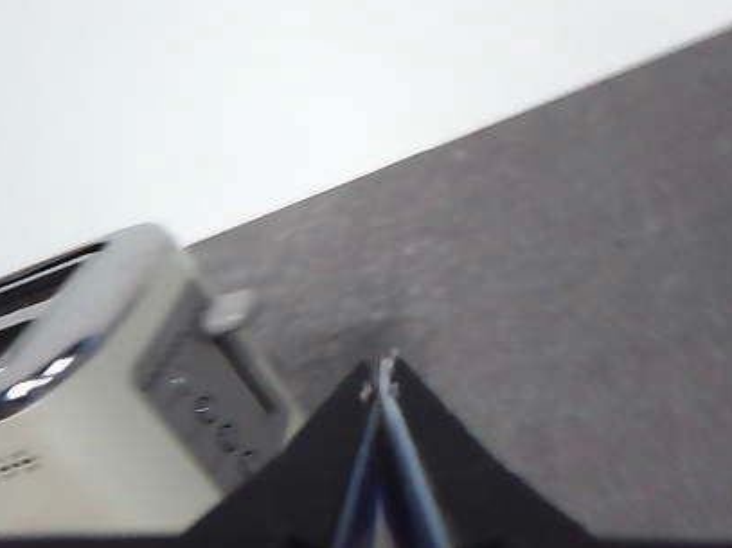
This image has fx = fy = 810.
> From the camera's point of view, which is nearer: the toaster located at (9, 424) or pixel (187, 234)?
The toaster located at (9, 424) is closest.
> Of pixel (355, 69) and pixel (689, 193), which sits deeper in the scene?
That's pixel (355, 69).
